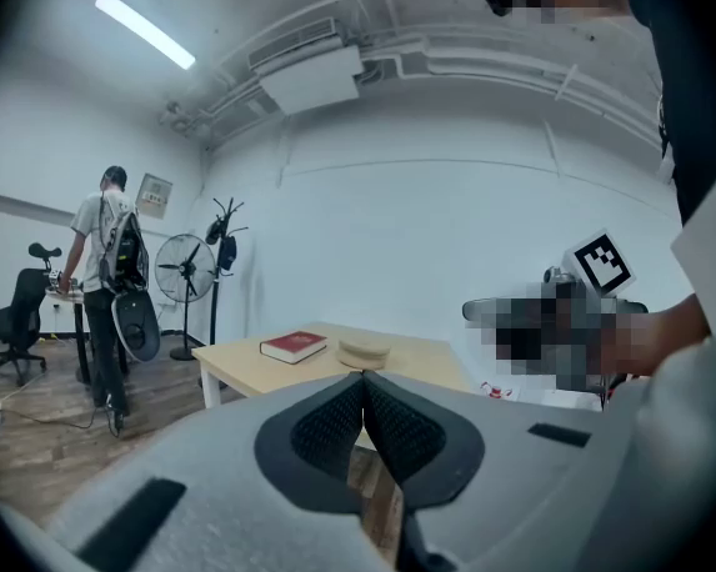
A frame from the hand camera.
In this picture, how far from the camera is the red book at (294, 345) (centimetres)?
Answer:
72.5 cm.
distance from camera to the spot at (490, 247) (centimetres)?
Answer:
113.2 cm.
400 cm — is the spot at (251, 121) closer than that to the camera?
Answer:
Yes.
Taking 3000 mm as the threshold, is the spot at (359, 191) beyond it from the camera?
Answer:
No.
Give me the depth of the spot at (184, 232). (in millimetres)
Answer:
2166 mm.
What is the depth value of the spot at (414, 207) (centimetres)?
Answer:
130.5 cm.
